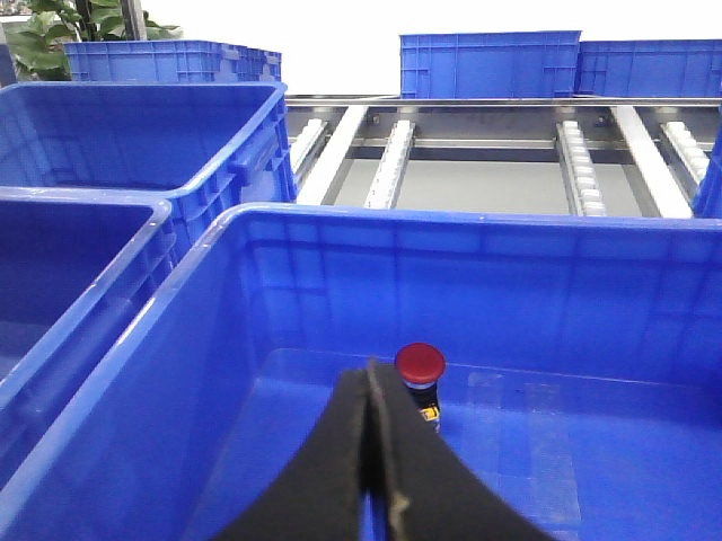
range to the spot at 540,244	419 mm
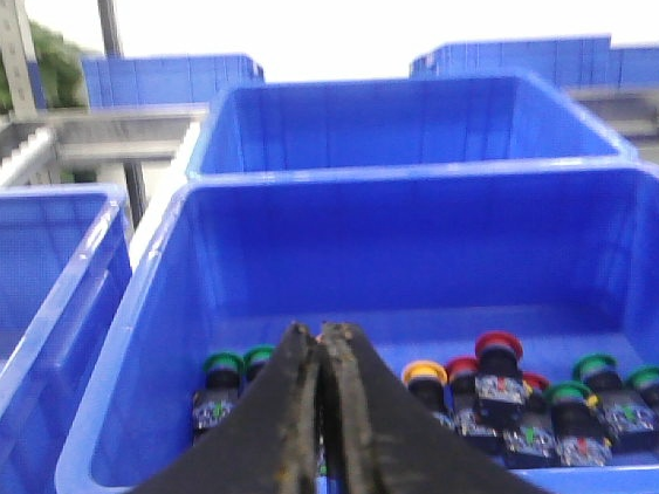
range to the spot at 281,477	63 mm
